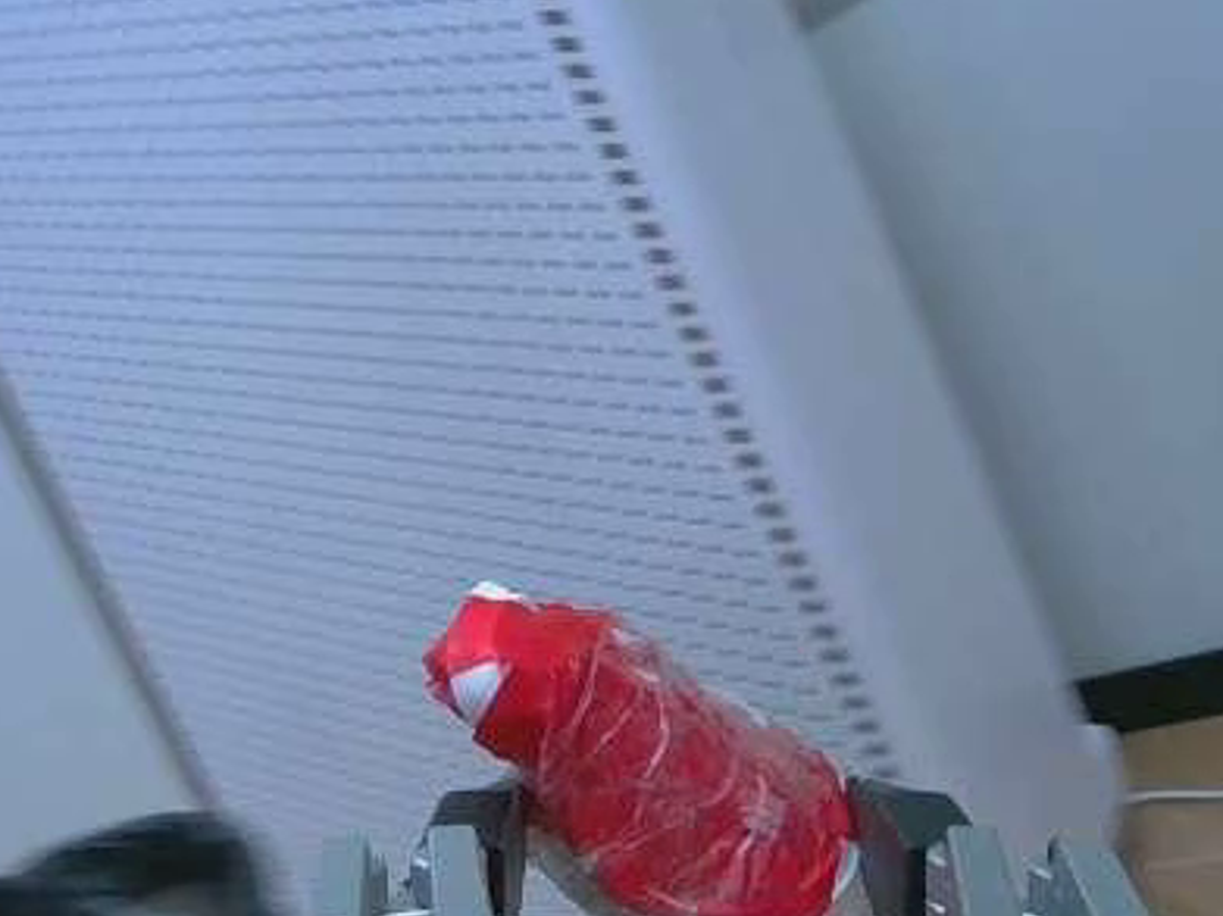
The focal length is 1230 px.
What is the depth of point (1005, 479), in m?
1.090
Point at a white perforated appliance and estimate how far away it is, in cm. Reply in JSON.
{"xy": [367, 151], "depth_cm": 65.4}
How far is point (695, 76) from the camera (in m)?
0.620
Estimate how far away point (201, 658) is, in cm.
85.3
